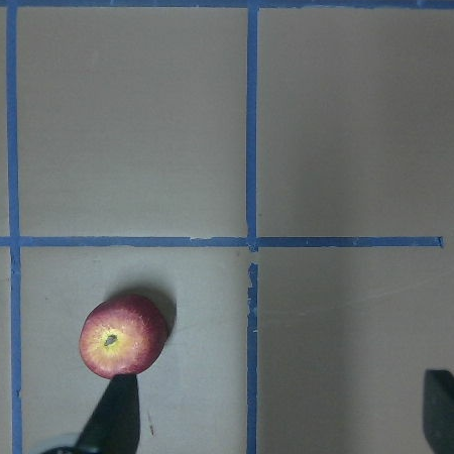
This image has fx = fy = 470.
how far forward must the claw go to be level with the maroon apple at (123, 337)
0.251 metres
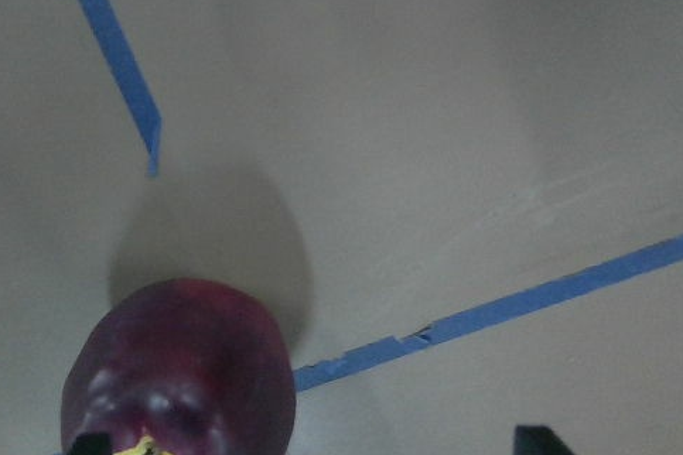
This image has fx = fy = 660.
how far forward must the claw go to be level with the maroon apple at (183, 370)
0.032 metres
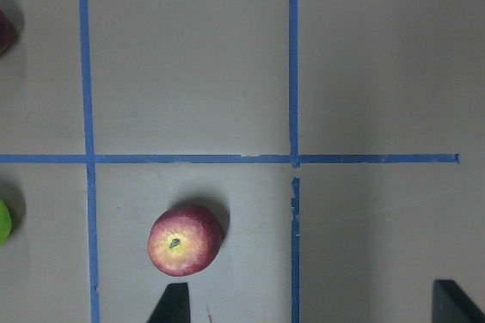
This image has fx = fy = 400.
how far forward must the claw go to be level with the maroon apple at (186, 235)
0.251 metres
